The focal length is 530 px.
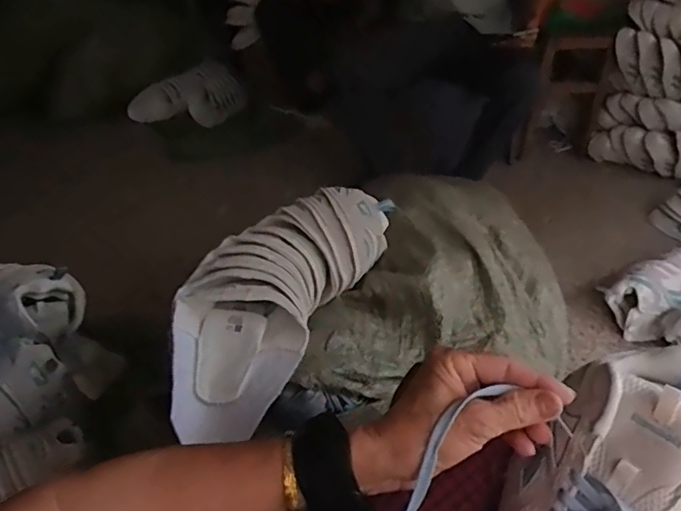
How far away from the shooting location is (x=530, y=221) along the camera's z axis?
159.8 centimetres

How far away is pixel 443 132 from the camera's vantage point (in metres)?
1.569

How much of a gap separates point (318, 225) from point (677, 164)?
1.341m

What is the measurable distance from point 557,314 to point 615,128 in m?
1.105

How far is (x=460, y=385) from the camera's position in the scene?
1.170ft

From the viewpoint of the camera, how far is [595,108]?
5.729 ft

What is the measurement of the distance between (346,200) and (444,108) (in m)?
0.841

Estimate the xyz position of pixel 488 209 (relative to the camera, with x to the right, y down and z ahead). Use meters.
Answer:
(0.268, -0.085, 0.959)

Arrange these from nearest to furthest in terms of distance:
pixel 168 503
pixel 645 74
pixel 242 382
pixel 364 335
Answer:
pixel 168 503 < pixel 242 382 < pixel 364 335 < pixel 645 74

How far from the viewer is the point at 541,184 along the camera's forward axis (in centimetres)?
180.4

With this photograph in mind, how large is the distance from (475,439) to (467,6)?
1431mm

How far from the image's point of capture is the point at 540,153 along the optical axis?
1905 millimetres

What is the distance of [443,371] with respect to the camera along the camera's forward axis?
1.178 ft

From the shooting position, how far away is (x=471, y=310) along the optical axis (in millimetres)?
843

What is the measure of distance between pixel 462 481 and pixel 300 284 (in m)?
0.395

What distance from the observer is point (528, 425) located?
353 millimetres

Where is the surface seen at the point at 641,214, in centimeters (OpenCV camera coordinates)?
(91.5, -12.5, 160.4)

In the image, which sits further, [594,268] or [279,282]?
[594,268]

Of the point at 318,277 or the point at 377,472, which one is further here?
the point at 318,277

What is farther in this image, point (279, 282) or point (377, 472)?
point (279, 282)

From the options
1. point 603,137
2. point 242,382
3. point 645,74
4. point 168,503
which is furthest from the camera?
point 603,137

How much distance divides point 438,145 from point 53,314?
3.742ft

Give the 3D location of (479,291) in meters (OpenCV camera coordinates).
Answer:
(0.225, 0.059, 0.851)
